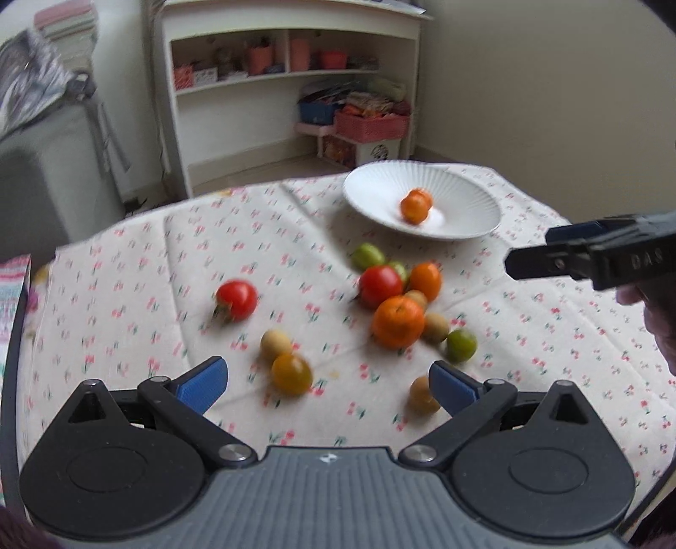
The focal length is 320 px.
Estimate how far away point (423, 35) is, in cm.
100.1
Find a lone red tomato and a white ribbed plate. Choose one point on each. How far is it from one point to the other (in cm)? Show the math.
Lone red tomato: at (237, 299), depth: about 26.1 cm
White ribbed plate: at (473, 211), depth: about 38.5 cm
Gap across the image: about 29.7 cm
Depth gap = 38.5 - 26.1 = 12.4 cm
Distance = sqrt(gap across the image^2 + depth gap^2) = sqrt(29.7^2 + 12.4^2) = 32.2 cm
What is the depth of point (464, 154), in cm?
118.9
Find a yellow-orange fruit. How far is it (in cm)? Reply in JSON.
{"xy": [292, 374], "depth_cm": 21.4}
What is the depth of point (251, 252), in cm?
34.7
